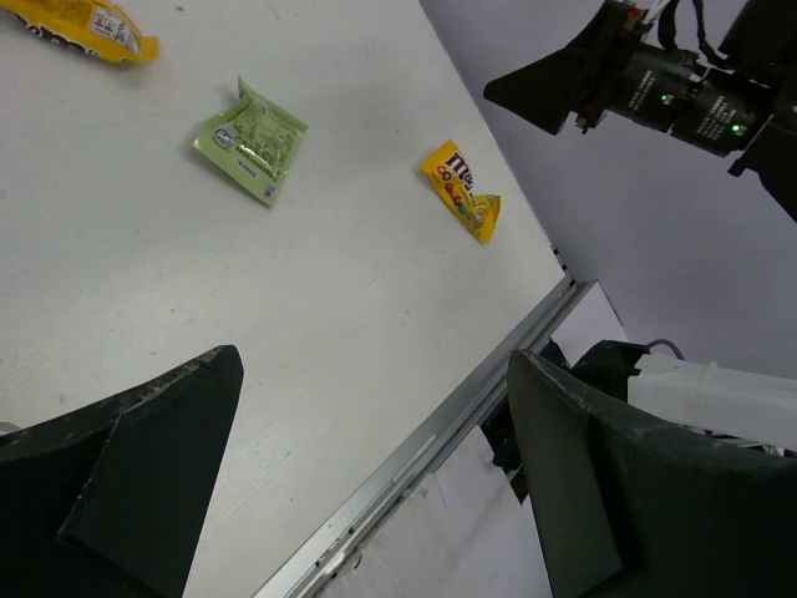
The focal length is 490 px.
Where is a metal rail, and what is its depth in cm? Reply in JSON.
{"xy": [437, 441], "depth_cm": 52.7}
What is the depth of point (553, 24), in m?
0.67
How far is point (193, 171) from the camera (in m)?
0.43
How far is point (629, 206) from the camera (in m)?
0.72
